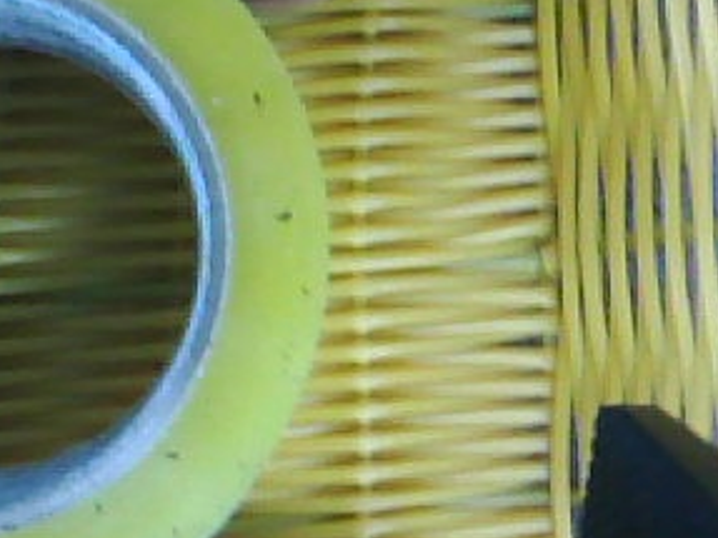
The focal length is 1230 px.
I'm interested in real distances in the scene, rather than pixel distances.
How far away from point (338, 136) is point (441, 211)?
0.024 m

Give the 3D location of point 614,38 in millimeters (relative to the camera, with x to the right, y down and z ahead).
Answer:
(46, -42, 228)

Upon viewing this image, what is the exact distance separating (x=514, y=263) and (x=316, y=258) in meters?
0.062

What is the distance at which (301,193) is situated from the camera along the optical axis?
185 mm

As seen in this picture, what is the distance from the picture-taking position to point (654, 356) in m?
0.221

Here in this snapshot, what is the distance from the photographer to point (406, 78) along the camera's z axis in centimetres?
23.3

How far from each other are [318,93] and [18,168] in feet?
0.188

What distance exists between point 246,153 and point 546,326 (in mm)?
79

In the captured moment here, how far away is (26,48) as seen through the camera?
0.219m

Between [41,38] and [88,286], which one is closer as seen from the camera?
[41,38]

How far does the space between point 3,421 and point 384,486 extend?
7.0cm

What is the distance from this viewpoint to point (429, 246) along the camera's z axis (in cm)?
23.3

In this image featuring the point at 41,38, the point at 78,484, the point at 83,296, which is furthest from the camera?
the point at 83,296

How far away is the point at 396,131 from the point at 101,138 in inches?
2.17

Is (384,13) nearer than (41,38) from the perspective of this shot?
No

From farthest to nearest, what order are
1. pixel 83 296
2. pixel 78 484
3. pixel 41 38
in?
1. pixel 83 296
2. pixel 41 38
3. pixel 78 484

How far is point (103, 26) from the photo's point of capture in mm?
182

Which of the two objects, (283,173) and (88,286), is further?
(88,286)

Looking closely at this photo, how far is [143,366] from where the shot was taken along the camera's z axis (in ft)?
0.736

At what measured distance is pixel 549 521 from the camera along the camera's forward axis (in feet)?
0.774

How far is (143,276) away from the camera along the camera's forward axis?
0.737 ft

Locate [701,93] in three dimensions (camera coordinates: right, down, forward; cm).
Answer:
(5.8, -3.0, 21.4)

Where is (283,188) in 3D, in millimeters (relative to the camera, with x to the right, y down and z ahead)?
(-11, -12, 185)
